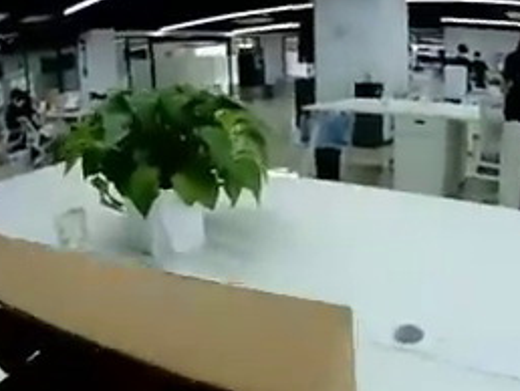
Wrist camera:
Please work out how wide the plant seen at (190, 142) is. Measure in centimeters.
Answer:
About 15.6 cm.
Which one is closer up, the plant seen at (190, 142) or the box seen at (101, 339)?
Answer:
The box.
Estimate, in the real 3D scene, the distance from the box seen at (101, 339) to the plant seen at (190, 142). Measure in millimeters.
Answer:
About 531 mm.
